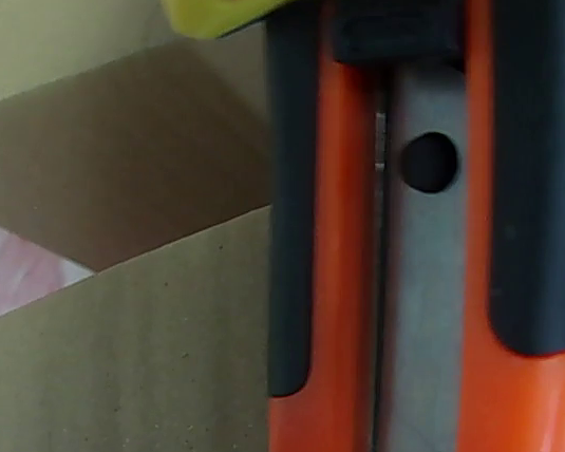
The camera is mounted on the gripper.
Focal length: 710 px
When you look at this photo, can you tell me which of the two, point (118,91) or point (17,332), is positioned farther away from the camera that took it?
point (118,91)
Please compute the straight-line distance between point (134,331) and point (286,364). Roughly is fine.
2 inches
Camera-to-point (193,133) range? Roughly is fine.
6 inches
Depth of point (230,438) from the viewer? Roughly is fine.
3 inches
